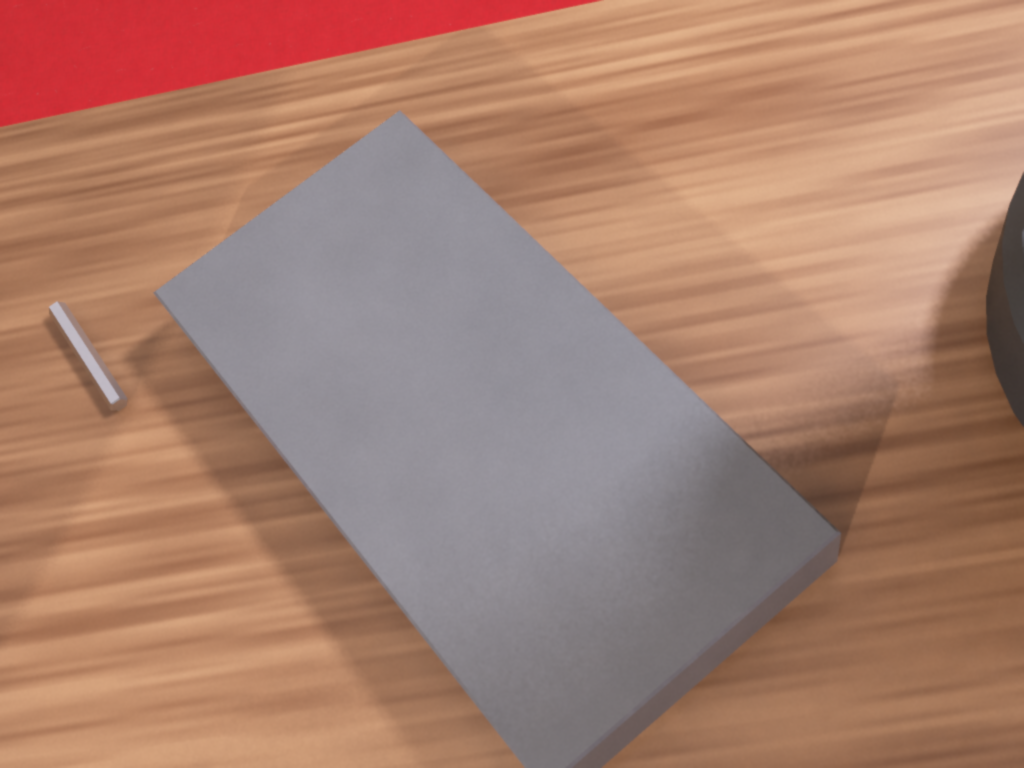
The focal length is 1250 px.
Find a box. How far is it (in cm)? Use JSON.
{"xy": [498, 447], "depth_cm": 32.1}
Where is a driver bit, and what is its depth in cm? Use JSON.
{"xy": [88, 356], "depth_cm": 37.9}
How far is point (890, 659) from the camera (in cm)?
30.1
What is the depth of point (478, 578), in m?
0.31
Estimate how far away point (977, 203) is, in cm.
35.4
